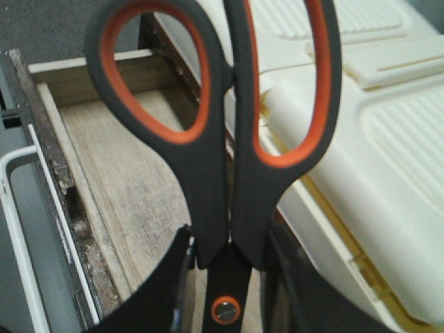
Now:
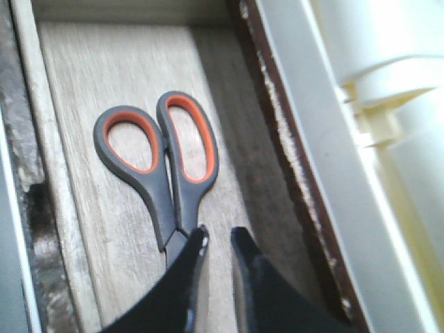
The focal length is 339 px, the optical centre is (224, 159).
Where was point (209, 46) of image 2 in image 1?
[176, 96]
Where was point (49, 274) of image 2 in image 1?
[85, 242]
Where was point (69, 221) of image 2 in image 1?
[94, 216]
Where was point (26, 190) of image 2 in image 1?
[65, 193]
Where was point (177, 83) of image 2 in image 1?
hidden
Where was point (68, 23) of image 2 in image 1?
[76, 104]
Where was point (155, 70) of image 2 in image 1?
hidden
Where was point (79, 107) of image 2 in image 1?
[92, 155]
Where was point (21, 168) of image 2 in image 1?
[60, 181]
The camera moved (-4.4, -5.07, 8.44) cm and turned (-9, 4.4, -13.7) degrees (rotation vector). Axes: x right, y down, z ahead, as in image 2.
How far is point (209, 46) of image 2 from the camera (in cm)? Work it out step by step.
In image 1: (176, 96)
Lens distortion: small
Corrected for the turn = (176, 96) rotated by (9, -4.4, 13.7) degrees = (170, 24)
Shift in x = 170 − 209 = -39 px
Pixels from centre = 170 − 224 = -54 px
Depth = (focal length × move right − pixels from centre × move ahead) / shift = (339 × (-4.4) − (-54) × 8.44) / (-39) = (-1491.6 − (-455.76)) / (-39) = -1035.84 / (-39) = 26.6 cm
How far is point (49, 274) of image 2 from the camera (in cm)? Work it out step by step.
In image 1: (85, 242)
Lens distortion: small
Corrected for the turn = (85, 242) rotated by (9, -4.4, 13.7) degrees = (47, 151)
Shift in y = 151 − 274 = -123 px
Pixels from centre = 151 − 159 = -8 px
Depth = (focal length × move down − pixels from centre × move ahead) / shift = (339 × (-5.07) − (-8) × 8.44) / (-123) = (-1718.73 − (-67.52)) / (-123) = -1651.21 / (-123) = 13.4 cm
